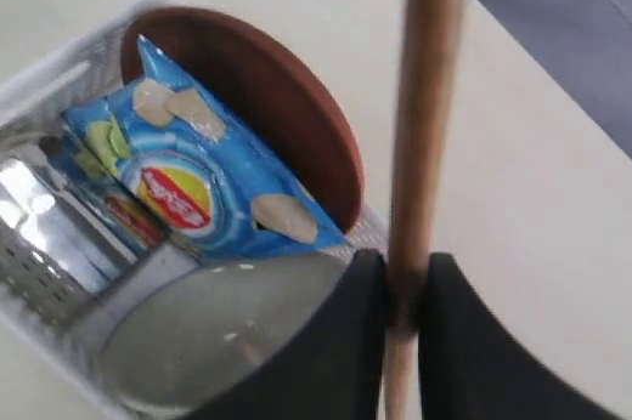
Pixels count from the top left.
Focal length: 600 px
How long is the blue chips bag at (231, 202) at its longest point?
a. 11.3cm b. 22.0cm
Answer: a.
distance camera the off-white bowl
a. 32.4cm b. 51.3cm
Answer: a.
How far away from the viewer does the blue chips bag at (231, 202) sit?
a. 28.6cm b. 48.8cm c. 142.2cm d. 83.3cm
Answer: a.
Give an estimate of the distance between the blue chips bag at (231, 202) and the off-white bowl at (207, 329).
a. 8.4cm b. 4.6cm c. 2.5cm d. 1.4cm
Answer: a.
